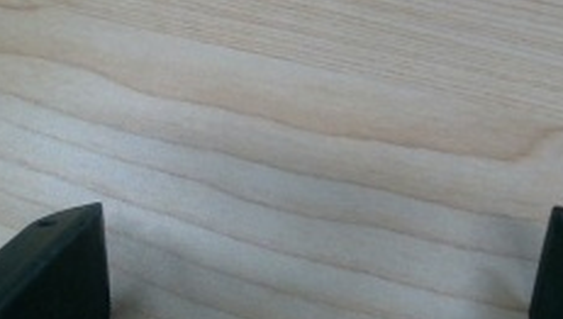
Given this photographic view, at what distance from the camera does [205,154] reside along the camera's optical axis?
0.390 feet

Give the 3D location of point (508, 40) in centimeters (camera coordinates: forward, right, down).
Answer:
(13.9, 5.7, -3.0)

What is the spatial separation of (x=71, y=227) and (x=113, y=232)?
3.0cm

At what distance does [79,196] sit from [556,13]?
5.06 inches

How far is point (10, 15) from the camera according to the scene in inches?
5.60

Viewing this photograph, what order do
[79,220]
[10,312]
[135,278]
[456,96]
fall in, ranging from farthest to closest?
1. [456,96]
2. [135,278]
3. [79,220]
4. [10,312]

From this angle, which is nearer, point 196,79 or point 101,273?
point 101,273

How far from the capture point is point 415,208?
0.368ft

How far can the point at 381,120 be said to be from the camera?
0.124m

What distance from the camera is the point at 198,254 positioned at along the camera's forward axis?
0.105m

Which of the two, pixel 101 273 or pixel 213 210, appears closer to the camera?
pixel 101 273

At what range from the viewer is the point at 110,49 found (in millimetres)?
136

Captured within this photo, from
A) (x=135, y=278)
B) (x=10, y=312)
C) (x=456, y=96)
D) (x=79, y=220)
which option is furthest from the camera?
(x=456, y=96)

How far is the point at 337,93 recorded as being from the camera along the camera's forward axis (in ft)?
0.423

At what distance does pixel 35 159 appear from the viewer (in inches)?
4.61

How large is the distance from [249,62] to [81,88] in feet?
0.135

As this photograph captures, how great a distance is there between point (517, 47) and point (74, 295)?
0.119m

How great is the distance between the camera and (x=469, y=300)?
0.332 feet

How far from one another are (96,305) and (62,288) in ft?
0.040

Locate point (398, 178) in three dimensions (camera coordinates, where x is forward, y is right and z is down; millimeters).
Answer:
(116, 25, 4)

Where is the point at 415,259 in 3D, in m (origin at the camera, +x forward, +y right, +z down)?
(0.106, 0.027, 0.020)

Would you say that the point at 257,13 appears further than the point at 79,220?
Yes

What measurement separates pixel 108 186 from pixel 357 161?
0.055 metres
